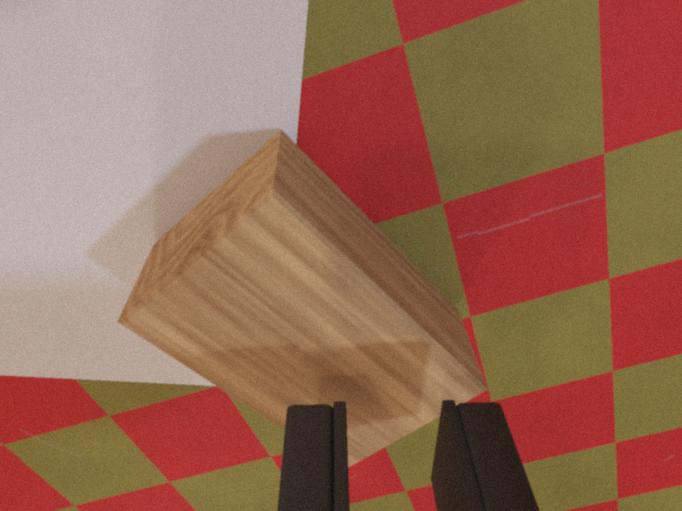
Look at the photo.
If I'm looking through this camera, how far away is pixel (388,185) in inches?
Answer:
Around 4.5 inches.
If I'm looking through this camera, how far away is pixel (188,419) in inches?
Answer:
Around 6.0 inches.
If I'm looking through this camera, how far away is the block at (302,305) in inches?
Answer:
Around 3.7 inches.
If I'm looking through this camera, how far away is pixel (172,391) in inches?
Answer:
Around 5.8 inches.
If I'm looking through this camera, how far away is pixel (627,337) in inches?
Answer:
Around 5.6 inches.
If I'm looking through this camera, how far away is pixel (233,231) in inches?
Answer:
Around 3.3 inches.
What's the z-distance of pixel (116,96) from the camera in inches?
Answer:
Around 3.9 inches.
